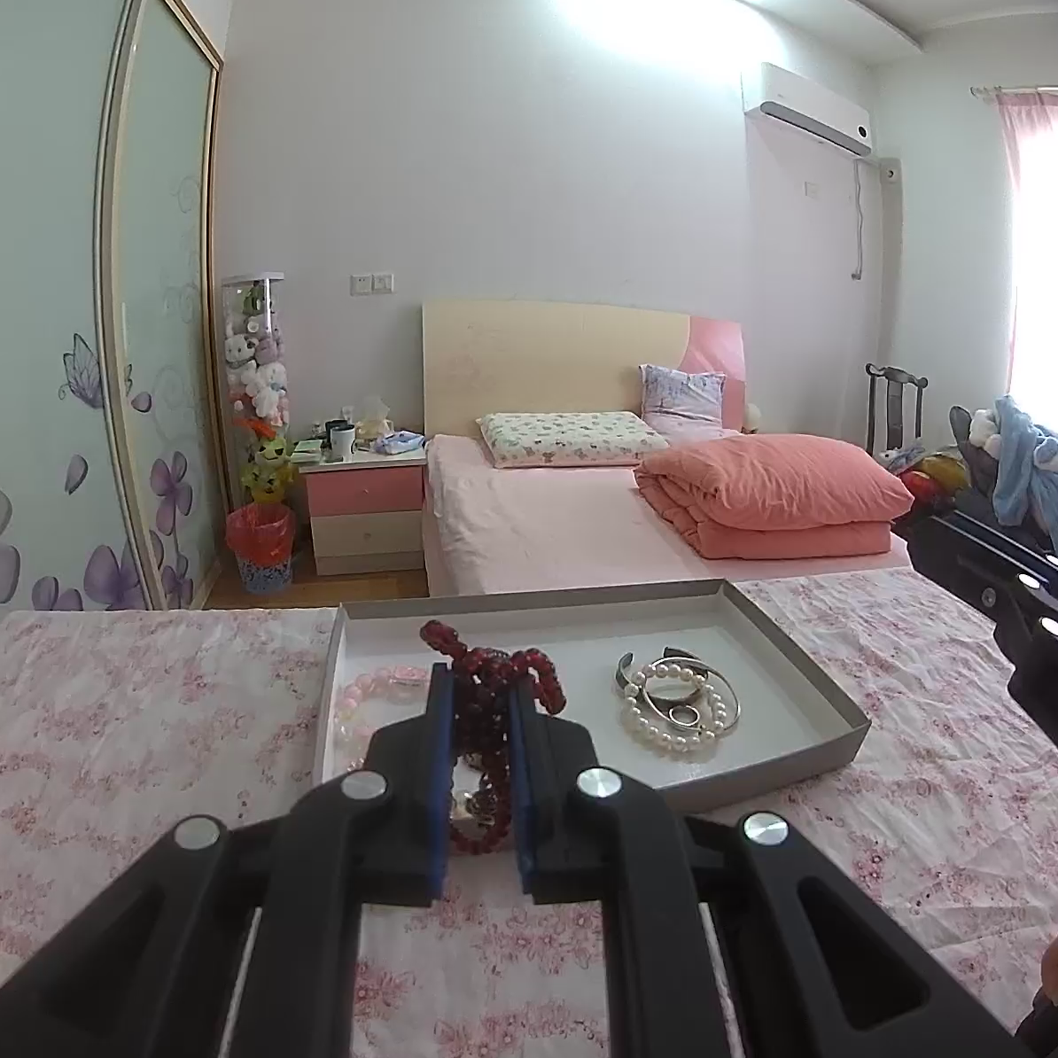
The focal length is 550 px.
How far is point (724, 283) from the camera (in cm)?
217.6
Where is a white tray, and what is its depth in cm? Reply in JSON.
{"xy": [799, 727], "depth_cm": 31.0}
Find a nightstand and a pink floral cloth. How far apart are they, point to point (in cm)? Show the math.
Nightstand: pixel (366, 502), depth ~ 197.8 cm
Pink floral cloth: pixel (85, 730), depth ~ 29.1 cm
Gap in the image plane ~ 32.5 cm
Depth gap = 197.8 - 29.1 = 168.7 cm
Straight-line distance = sqrt(gap in the image plane**2 + depth gap**2) = sqrt(32.5**2 + 168.7**2) = 171.8 cm
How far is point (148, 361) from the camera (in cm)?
139.6
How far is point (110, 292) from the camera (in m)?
1.079
